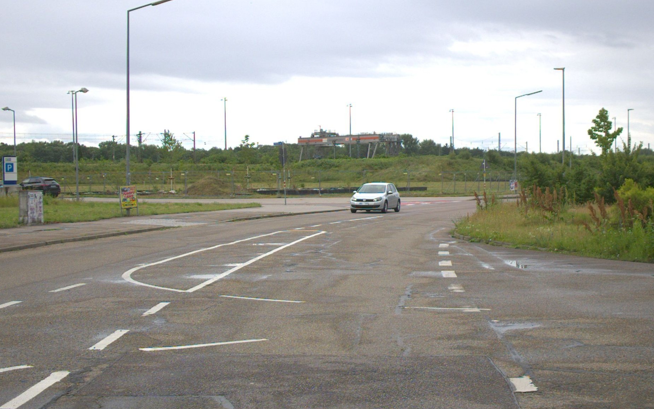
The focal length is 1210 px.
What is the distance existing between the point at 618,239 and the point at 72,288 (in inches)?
550

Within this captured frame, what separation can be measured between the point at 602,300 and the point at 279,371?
7440 mm

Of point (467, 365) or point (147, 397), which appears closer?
point (147, 397)

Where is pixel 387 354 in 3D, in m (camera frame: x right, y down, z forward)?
(0.56, 1.38, 11.22)

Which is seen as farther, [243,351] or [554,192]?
[554,192]

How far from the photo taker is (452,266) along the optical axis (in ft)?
76.8

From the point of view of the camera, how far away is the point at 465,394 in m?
9.07

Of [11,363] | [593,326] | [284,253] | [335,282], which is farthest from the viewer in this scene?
[284,253]

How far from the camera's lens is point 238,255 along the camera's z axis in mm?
25623

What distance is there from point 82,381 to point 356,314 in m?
5.77

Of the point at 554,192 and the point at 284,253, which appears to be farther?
the point at 554,192

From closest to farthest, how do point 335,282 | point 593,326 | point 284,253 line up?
1. point 593,326
2. point 335,282
3. point 284,253

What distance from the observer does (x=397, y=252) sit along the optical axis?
2703cm

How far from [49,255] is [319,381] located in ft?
53.2

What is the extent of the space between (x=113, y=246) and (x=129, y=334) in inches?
617

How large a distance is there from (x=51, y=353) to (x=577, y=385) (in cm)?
479

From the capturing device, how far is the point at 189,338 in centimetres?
1231

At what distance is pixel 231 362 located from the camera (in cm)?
1073

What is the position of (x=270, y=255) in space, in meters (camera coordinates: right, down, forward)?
(-1.19, 1.07, 25.51)

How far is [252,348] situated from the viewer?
460 inches

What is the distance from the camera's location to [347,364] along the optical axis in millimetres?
10510

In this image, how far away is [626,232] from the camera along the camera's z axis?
2774cm

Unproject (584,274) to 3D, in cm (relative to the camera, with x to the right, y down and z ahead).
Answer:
(450, 122, 2116)
